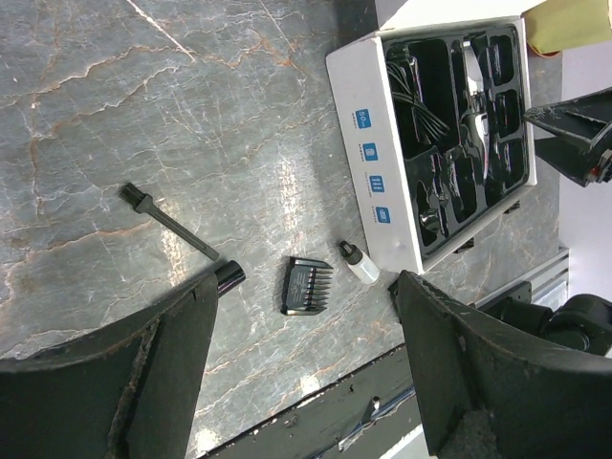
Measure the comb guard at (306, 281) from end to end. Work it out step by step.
True size ≈ 4.9 cm
Opposite edges: (301, 315), (311, 259)
Size in the image = √((311 − 301)² + (315 − 259)²) = 57 px
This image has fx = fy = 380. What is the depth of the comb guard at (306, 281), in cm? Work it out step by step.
Depth = focal length × true size ÷ size in the image = 380 × 4.9 ÷ 57 = 32.7 cm
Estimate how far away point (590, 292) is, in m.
0.75
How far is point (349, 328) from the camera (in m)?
0.38
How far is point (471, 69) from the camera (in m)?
0.39
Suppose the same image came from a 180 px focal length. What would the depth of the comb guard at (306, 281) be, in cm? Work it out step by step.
Depth = focal length × true size ÷ size in the image = 180 × 4.9 ÷ 57 = 15.5 cm
